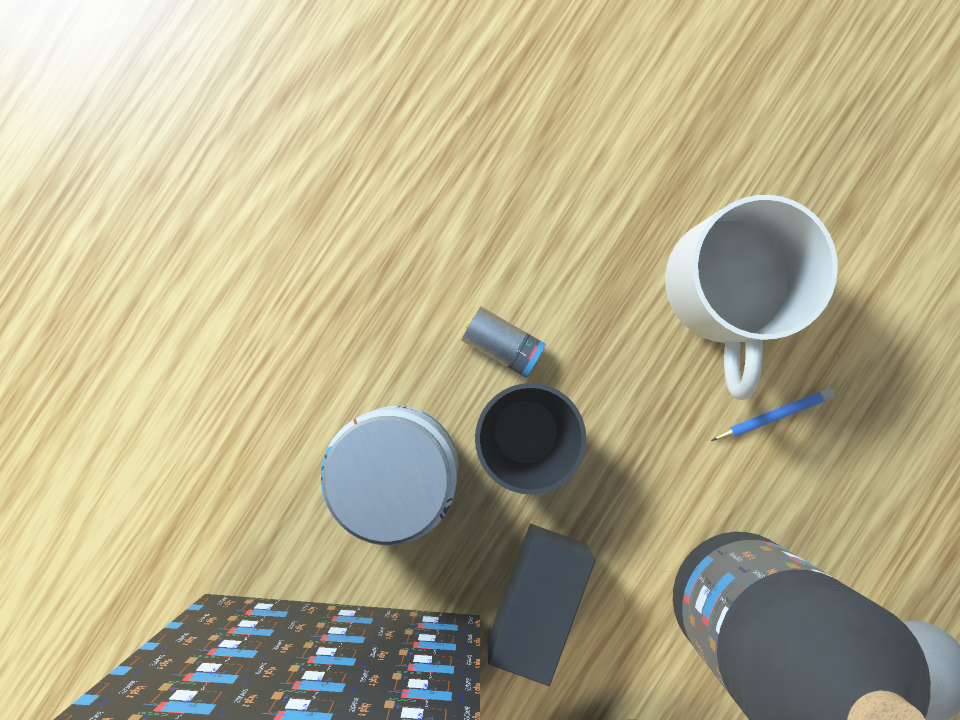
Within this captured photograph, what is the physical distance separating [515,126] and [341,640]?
1.158ft

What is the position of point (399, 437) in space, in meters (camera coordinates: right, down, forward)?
(-0.047, 0.045, 0.727)

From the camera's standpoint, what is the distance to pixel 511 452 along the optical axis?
0.824m

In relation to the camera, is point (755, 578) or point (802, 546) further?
point (802, 546)

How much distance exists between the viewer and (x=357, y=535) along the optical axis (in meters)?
0.727

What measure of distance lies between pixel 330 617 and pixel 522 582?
126 millimetres

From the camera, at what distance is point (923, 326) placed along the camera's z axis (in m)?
0.829

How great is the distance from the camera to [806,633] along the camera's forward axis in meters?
0.579

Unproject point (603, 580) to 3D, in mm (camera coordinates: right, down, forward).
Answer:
(83, 147, 828)

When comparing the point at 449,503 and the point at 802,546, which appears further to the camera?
the point at 802,546

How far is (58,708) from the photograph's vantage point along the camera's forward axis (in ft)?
2.714

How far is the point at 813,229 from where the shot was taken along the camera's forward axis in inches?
28.88

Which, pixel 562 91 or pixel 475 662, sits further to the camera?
pixel 562 91

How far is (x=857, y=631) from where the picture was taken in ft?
1.879

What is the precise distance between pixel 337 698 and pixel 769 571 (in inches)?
9.70

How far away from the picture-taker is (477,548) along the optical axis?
0.828m

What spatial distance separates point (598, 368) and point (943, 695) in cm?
29.5

